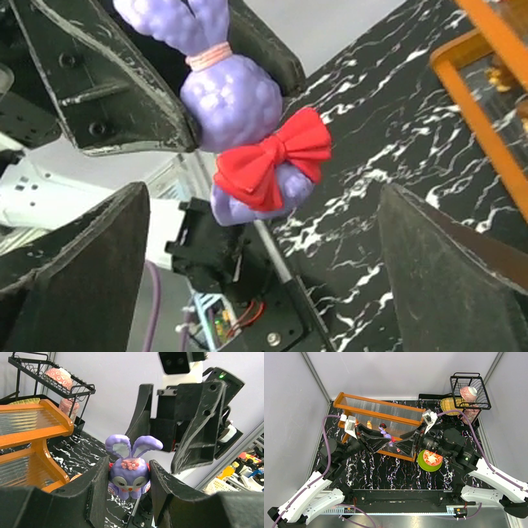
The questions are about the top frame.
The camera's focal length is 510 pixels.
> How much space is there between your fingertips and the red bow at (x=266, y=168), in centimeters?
0.9 cm in a straight line.
